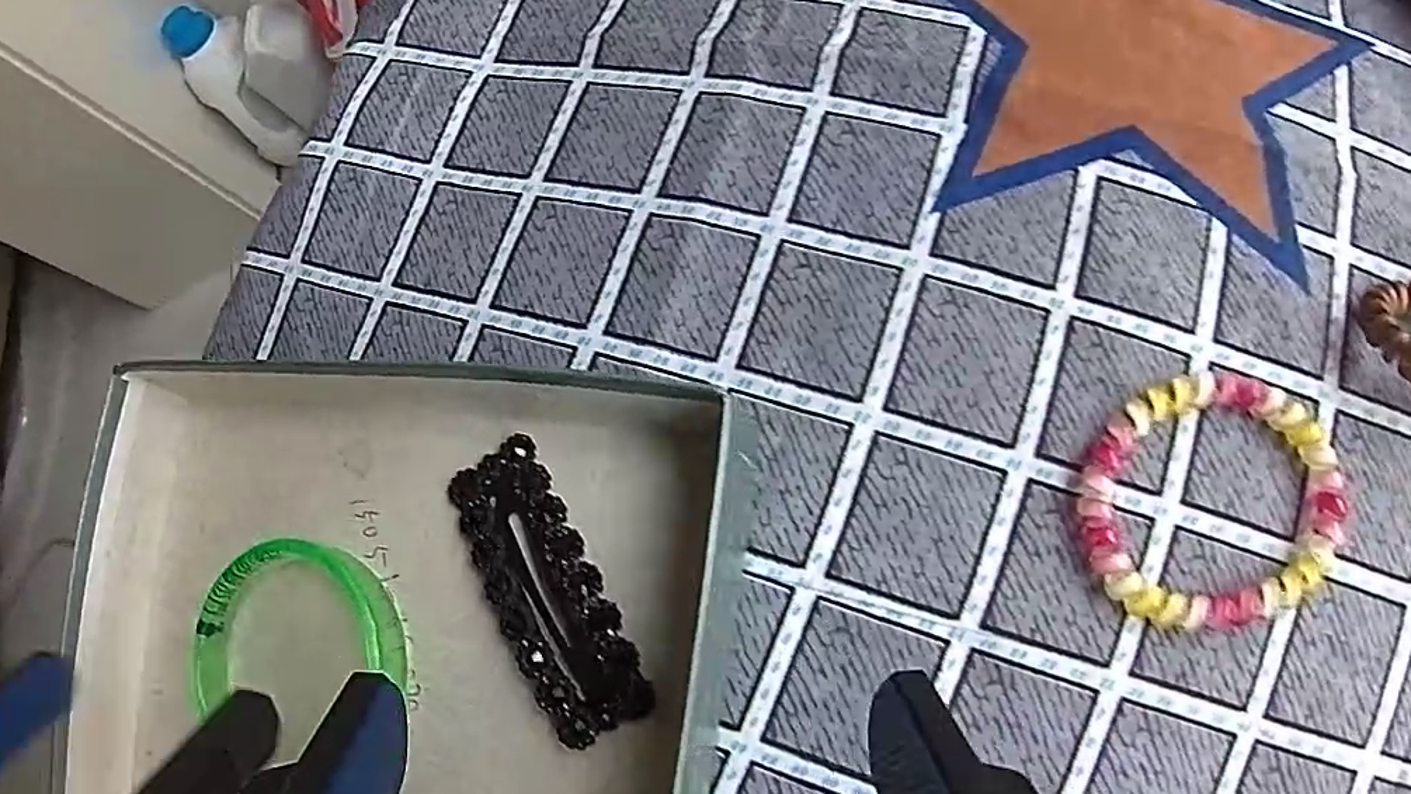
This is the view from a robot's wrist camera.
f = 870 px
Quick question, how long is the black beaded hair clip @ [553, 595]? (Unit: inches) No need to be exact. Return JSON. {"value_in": 3}
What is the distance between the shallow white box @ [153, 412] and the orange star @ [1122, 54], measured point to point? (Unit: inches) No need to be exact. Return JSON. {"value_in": 13}
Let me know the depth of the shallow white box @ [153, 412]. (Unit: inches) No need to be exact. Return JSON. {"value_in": 11}
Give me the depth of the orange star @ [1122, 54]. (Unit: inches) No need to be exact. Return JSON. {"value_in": 8}
